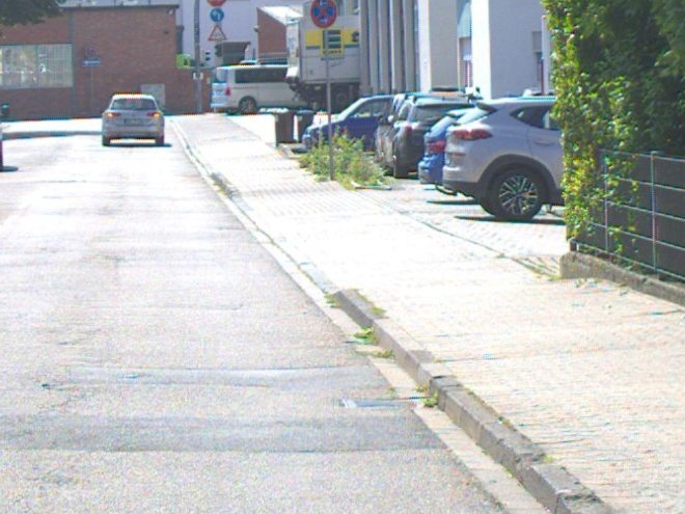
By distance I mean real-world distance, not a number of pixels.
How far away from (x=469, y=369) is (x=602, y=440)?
15.1 ft

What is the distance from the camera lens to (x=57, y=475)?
15.5 metres

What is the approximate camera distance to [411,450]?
16.6m

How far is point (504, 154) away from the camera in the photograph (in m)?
46.6

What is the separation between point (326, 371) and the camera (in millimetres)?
21613

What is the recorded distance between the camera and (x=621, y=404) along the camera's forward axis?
17.6 meters

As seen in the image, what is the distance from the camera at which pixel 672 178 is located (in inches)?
1047

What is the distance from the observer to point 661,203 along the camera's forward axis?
88.8 feet

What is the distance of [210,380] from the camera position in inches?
818

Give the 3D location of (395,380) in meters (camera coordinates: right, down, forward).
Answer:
(0.31, 0.71, 20.70)

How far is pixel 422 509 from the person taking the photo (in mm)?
14184

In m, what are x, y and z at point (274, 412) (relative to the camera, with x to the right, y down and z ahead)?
(-0.36, 0.82, 18.97)

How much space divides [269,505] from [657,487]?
5.19 feet

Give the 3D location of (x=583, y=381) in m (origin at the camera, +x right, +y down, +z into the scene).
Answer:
(1.30, 0.67, 19.28)

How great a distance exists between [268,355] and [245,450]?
6.39m
